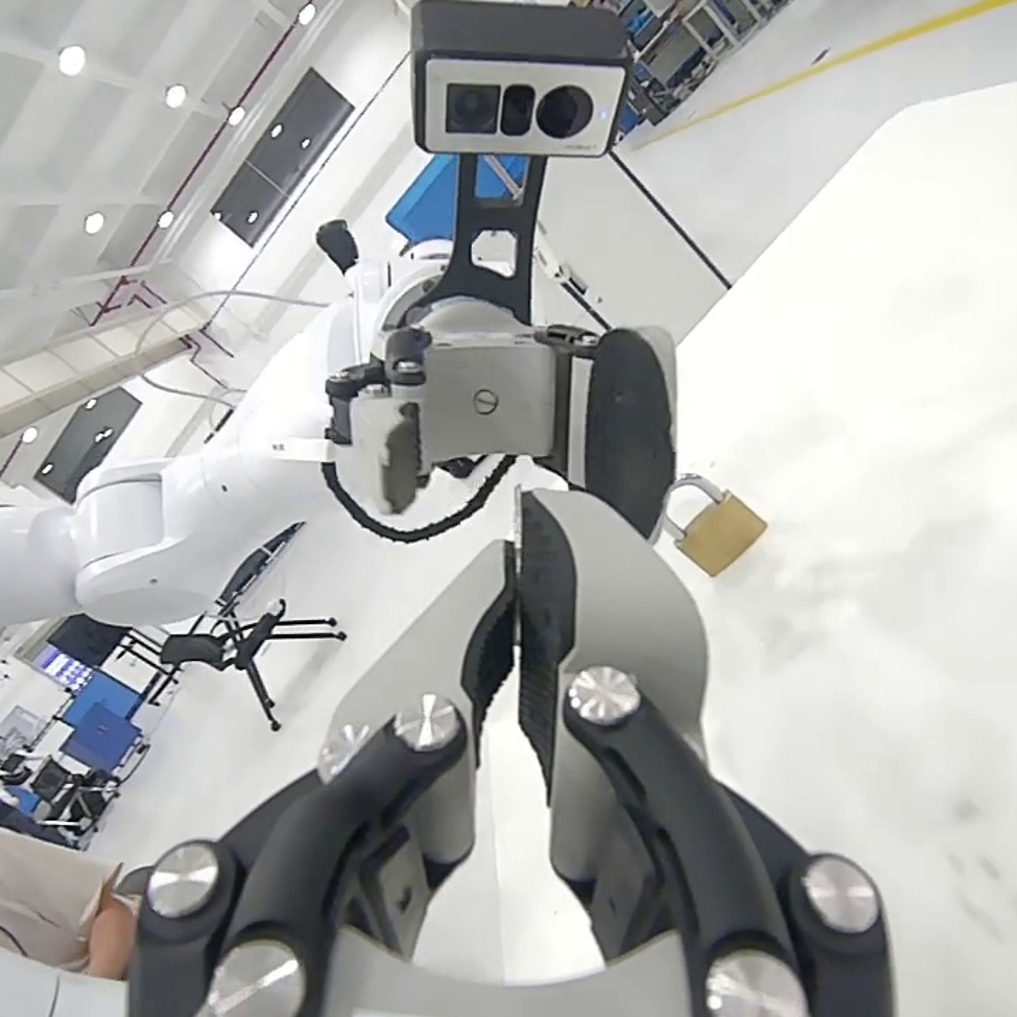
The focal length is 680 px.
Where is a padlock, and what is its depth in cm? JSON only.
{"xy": [719, 531], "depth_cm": 39.0}
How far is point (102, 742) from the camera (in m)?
4.666
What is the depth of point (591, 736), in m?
0.081
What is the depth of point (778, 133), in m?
3.301
